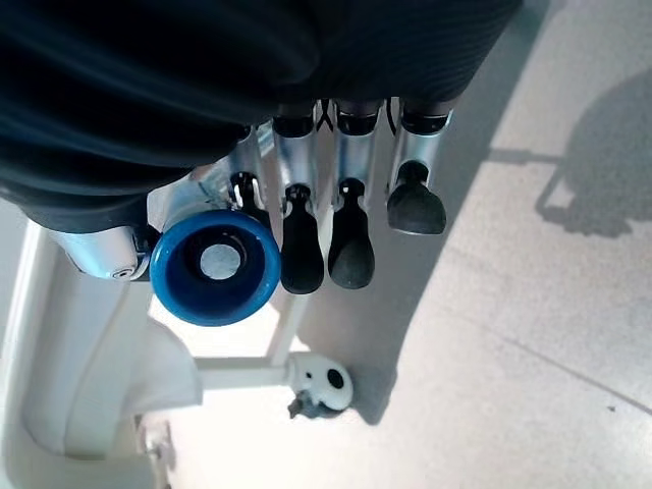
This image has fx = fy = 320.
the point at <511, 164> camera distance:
16.5 in
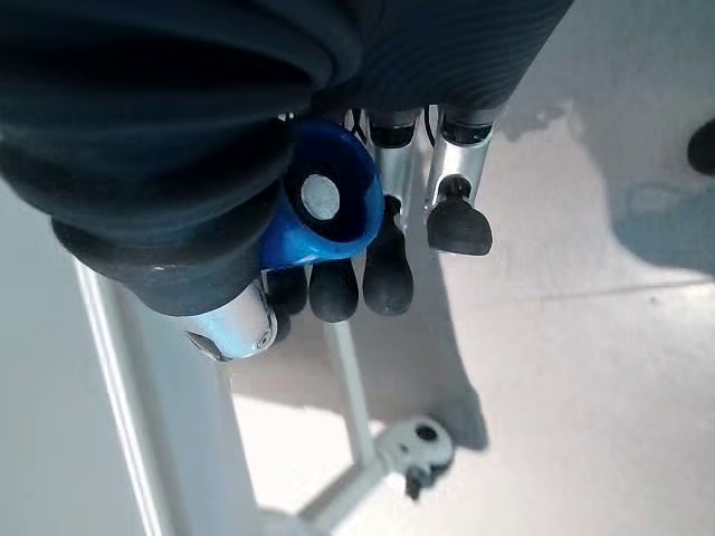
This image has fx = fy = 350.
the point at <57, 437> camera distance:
4.8 in
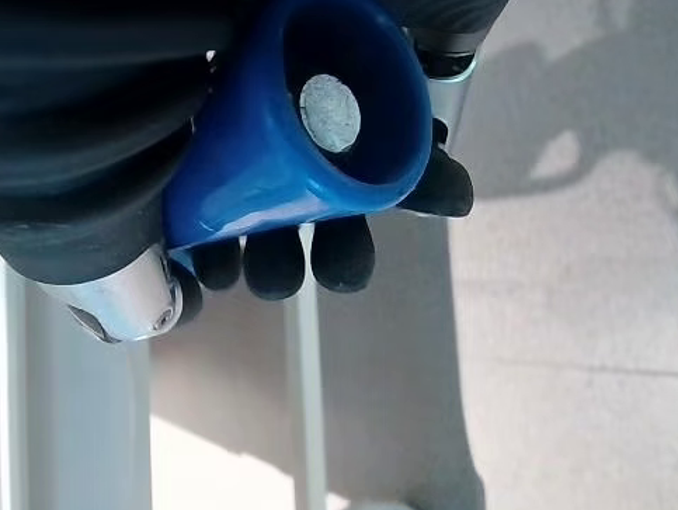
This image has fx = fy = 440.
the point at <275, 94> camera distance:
2.4 in
